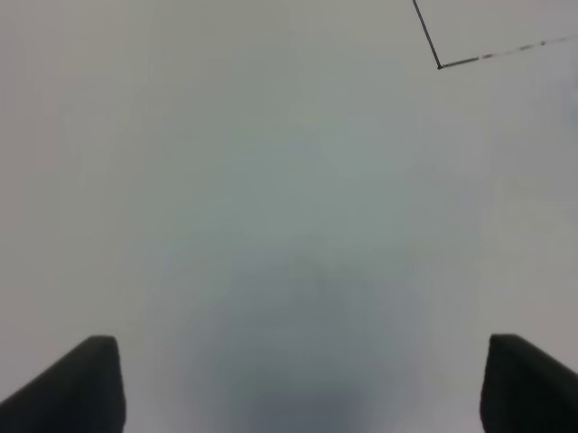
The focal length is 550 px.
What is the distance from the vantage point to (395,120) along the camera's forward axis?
47.4cm

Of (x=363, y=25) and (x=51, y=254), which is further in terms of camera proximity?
(x=363, y=25)

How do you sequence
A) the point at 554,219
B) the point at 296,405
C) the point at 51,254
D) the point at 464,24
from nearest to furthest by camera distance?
the point at 296,405 → the point at 554,219 → the point at 51,254 → the point at 464,24

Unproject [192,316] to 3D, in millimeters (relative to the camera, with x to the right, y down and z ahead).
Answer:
(-75, 81, 432)

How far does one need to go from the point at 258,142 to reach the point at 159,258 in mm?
130

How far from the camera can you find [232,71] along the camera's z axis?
1.662ft

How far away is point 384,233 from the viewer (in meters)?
0.441

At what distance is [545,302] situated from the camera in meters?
0.411

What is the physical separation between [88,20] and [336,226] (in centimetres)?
32.3

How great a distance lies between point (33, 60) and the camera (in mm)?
531

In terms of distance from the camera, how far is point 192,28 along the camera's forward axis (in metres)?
0.527

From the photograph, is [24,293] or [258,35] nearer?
[24,293]

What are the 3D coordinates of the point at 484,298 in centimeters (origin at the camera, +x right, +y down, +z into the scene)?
(14.8, 6.4, 41.7)

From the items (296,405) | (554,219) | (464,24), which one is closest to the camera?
(296,405)

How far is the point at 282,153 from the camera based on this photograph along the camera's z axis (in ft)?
1.554

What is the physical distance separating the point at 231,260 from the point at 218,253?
13 mm

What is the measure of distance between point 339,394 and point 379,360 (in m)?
0.039

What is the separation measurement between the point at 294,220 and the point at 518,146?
0.194 meters

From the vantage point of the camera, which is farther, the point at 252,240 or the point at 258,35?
the point at 258,35

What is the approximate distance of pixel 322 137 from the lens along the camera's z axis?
1.560 feet

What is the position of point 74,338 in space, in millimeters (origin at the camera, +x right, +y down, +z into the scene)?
(-167, 98, 435)

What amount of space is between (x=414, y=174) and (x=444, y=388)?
169 mm

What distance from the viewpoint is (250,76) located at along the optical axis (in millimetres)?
503
